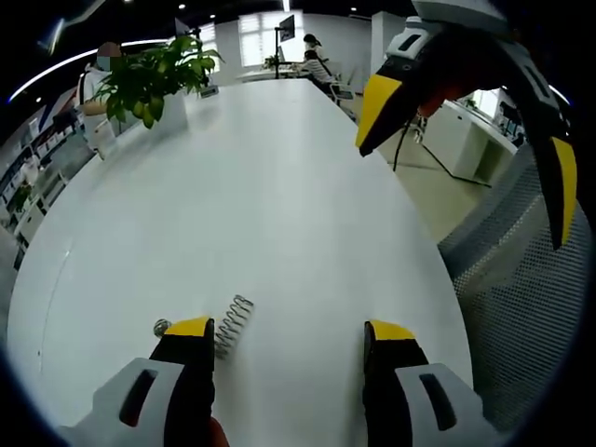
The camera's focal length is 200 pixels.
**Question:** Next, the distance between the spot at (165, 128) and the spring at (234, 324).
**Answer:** 22.9 in

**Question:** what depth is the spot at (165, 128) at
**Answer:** 16.9 in

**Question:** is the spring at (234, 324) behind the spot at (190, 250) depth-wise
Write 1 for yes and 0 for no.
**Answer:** 0

